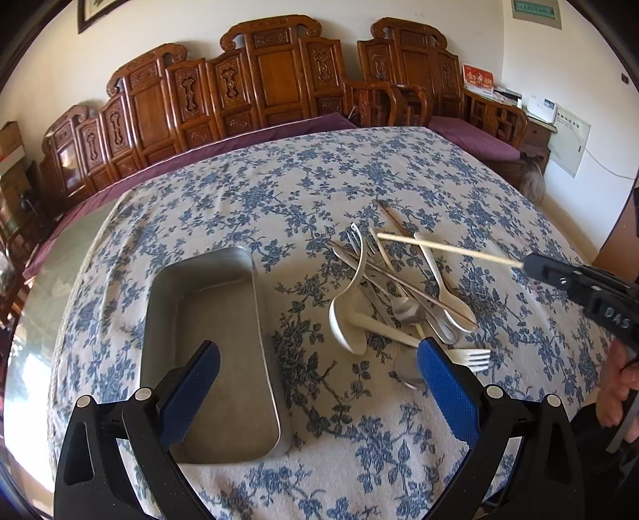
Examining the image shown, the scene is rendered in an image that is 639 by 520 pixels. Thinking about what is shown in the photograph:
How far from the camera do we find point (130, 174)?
1.016m

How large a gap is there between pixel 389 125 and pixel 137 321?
0.904 meters

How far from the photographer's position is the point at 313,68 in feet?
3.079

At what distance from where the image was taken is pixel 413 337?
225mm

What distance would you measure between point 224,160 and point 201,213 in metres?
0.244

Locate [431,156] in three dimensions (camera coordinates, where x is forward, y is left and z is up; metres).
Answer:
(0.493, -0.267, 0.274)

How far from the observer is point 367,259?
294 millimetres

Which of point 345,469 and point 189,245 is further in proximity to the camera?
point 189,245

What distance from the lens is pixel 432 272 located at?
27.7cm

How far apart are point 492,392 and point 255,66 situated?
140.0 cm

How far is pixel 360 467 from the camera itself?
0.500ft

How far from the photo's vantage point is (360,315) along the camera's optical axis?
229 millimetres

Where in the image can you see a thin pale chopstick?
(447, 248)

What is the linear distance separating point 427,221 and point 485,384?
0.242 m

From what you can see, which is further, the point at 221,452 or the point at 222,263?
the point at 222,263

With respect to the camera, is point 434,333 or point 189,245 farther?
point 189,245

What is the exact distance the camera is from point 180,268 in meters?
0.250

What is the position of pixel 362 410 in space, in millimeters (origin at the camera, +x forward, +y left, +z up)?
(186, -37, -119)
